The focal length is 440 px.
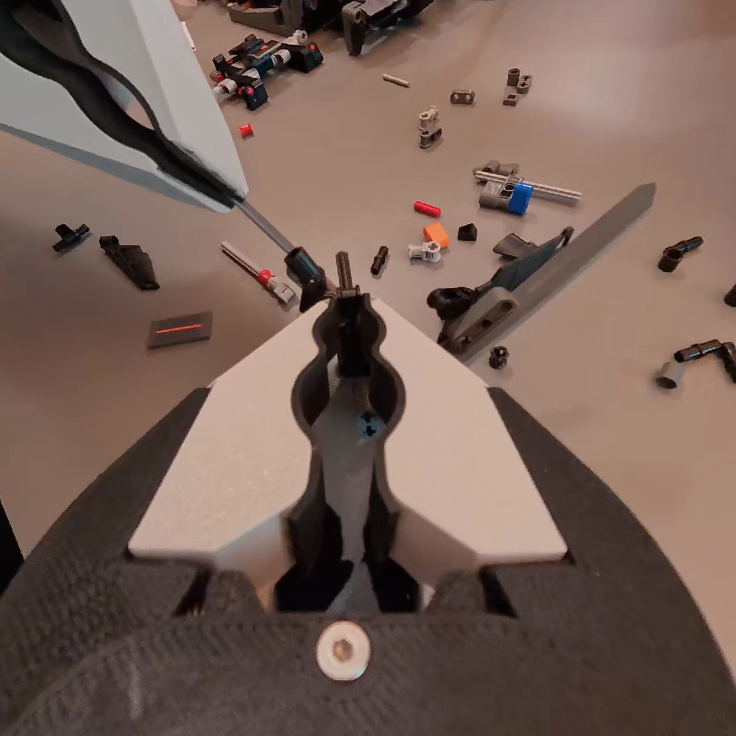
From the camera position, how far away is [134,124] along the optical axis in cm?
12.1

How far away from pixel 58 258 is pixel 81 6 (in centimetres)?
21.2

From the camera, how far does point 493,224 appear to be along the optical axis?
0.762ft

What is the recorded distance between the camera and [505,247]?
0.705 ft

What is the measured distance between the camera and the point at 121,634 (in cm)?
5.5

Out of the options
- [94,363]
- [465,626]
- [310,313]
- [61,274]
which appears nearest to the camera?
[465,626]

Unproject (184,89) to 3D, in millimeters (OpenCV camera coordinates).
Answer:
(-49, -74, 111)

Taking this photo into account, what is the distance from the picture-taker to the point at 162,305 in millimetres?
235

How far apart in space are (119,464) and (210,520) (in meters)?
0.021

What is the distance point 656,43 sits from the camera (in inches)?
11.44

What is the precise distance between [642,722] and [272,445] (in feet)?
0.195

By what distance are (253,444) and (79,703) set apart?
0.135ft

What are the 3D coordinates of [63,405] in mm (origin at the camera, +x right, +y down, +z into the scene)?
(-149, 18, 211)

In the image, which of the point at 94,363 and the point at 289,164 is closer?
the point at 94,363

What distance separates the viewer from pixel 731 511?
0.512 ft

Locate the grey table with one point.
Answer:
(621, 473)

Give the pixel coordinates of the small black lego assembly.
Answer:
[349, 318]

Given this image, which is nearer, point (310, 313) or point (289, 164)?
point (310, 313)

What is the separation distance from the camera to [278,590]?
0.161 meters

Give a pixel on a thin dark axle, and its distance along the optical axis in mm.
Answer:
[264, 228], 154 mm
